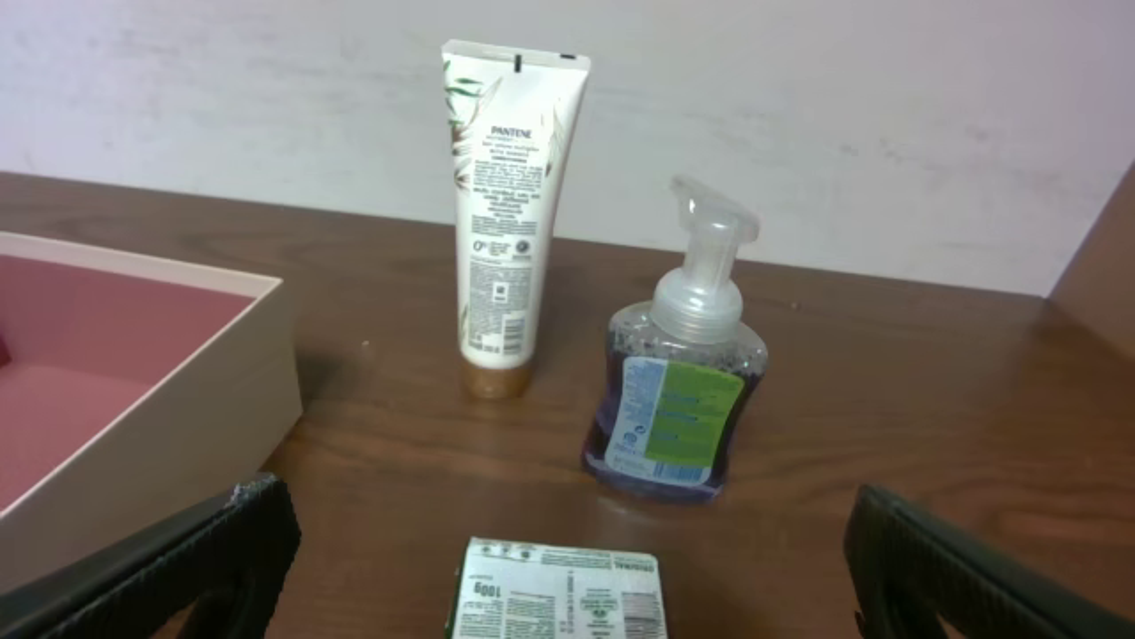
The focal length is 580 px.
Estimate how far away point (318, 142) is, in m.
0.58
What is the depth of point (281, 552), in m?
0.09
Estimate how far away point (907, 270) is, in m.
0.63
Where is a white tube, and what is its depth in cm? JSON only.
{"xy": [515, 87], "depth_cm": 29.7}
